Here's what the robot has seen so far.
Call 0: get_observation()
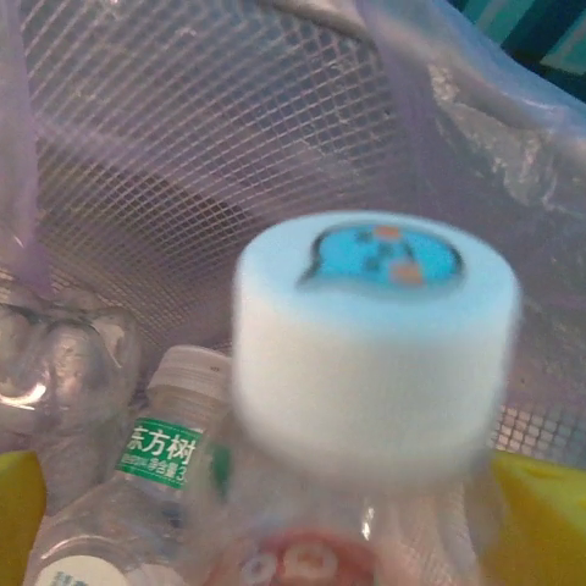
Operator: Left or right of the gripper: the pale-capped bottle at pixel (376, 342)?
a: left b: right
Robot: b: right
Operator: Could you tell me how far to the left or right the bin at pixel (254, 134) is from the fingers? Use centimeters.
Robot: right 0.1 cm
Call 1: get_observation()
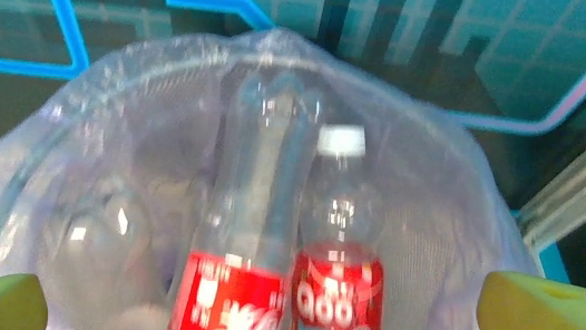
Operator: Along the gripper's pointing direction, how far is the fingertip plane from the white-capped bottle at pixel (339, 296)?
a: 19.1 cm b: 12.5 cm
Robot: b: 12.5 cm
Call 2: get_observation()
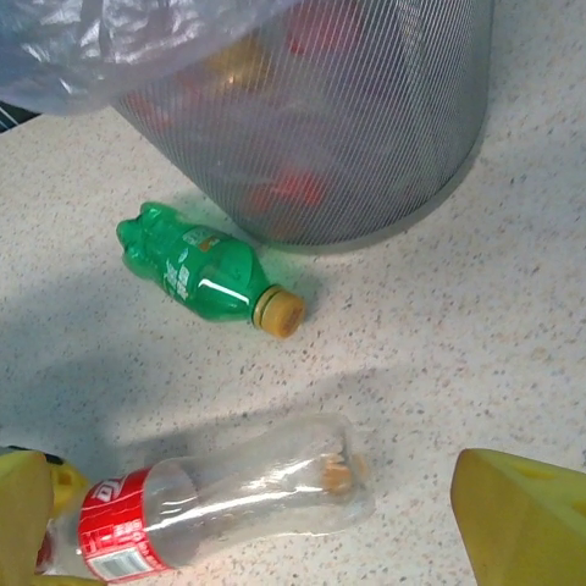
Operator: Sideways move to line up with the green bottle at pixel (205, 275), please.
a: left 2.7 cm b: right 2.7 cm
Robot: a: left 2.7 cm
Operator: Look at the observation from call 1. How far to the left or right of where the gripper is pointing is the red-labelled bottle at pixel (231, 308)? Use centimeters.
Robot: left 1.4 cm
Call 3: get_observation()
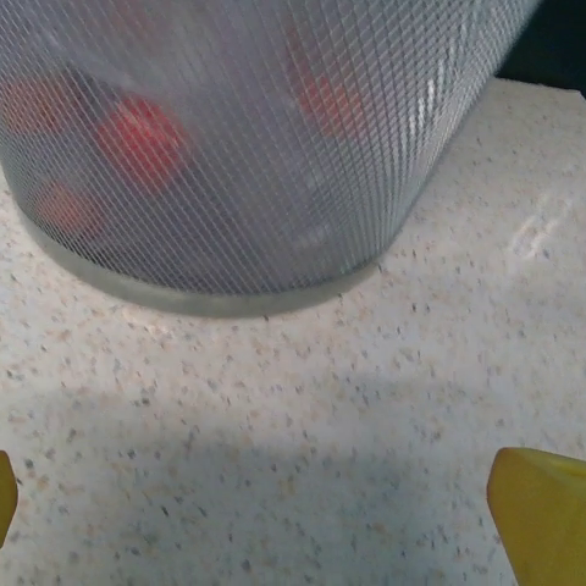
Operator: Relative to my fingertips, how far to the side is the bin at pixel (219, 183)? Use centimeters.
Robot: left 0.9 cm
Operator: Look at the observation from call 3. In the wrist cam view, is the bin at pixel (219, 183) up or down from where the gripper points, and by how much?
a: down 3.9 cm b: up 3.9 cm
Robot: b: up 3.9 cm
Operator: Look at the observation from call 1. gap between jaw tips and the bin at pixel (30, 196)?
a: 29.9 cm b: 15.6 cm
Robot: b: 15.6 cm
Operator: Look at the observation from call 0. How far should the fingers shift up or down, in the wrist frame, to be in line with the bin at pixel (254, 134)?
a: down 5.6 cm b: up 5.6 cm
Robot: b: up 5.6 cm
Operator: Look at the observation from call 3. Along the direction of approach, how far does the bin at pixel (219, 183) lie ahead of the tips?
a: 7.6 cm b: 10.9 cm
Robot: a: 7.6 cm
